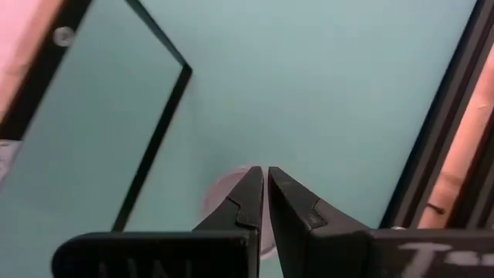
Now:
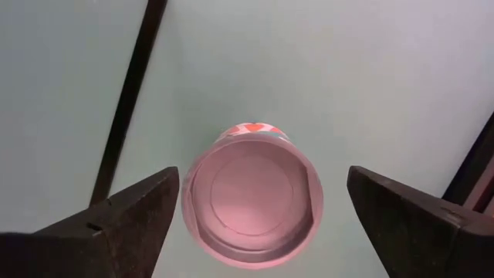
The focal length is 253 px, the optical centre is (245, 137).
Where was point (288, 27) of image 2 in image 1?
[271, 93]
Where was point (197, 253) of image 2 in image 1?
hidden
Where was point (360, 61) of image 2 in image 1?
[319, 116]
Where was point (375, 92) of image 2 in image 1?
[330, 137]
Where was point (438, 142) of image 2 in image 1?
[377, 173]
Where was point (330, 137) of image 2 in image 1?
[301, 167]
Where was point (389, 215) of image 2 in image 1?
on the gripper
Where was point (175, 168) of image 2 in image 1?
on the gripper
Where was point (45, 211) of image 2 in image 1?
[80, 221]
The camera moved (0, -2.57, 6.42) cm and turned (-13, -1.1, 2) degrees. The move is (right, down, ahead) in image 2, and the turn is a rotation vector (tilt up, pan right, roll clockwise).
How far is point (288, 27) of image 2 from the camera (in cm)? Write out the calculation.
In image 1: (271, 93)
Lens distortion: small
With the camera's turn undone = (271, 93) rotated by (13, 1.1, -2) degrees = (275, 29)
Parallax in x = 275 - 288 = -13 px
Pixels from centre = 275 - 245 = 30 px
Depth = (focal length * move right - pixels from centre * move ahead) / parallax = (253 * 0 - 30 * 6.42) / (-13) = (0 - 192.6) / (-13) = -192.6 / (-13) = 14.8 cm
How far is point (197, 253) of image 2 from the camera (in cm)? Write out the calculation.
In image 1: hidden, so can't triangulate
Depth by eye ~ 17.9 cm
